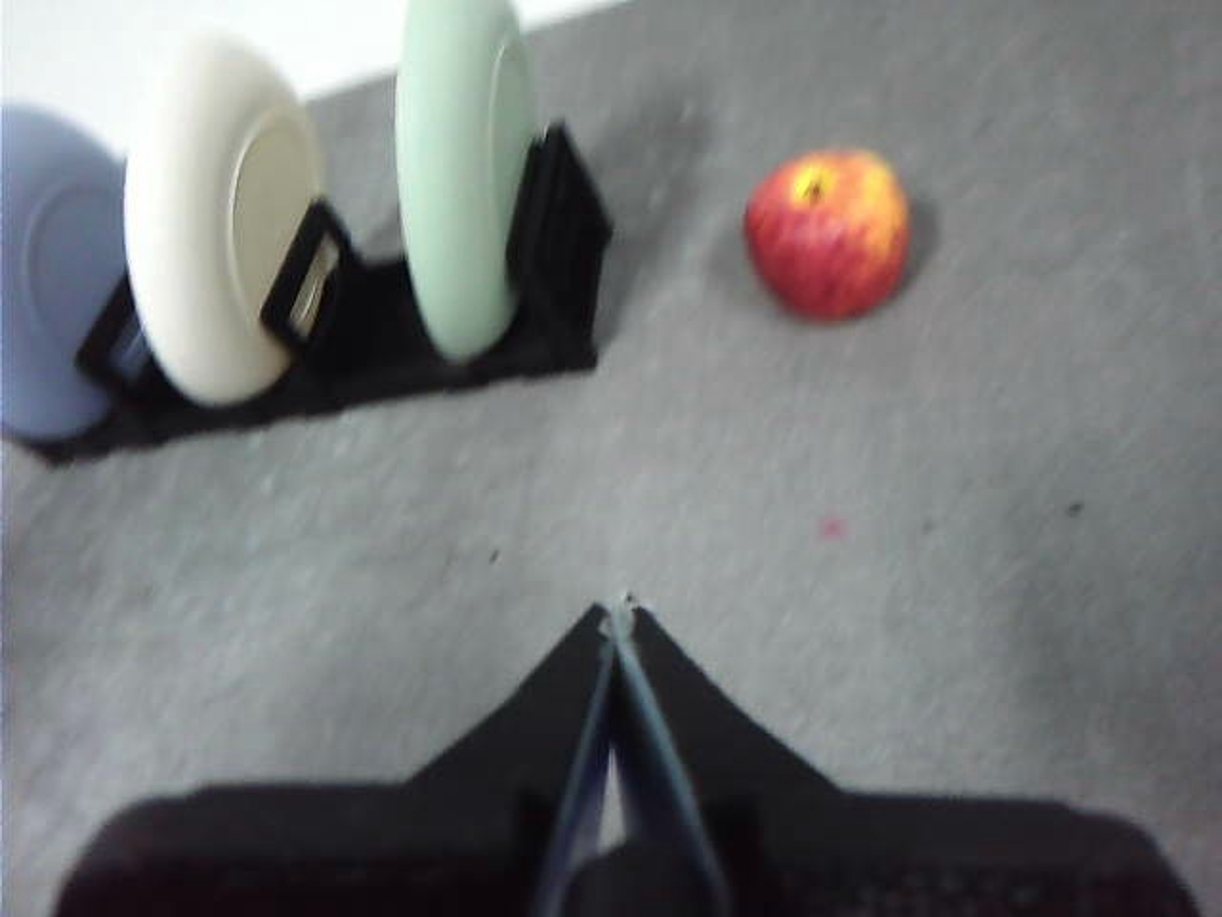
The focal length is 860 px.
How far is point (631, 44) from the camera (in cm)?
64.0
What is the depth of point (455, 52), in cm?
34.0
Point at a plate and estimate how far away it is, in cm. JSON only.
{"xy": [226, 157], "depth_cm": 41.5}
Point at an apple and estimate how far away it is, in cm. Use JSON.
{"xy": [825, 224], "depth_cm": 37.5}
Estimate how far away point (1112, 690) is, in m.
0.29
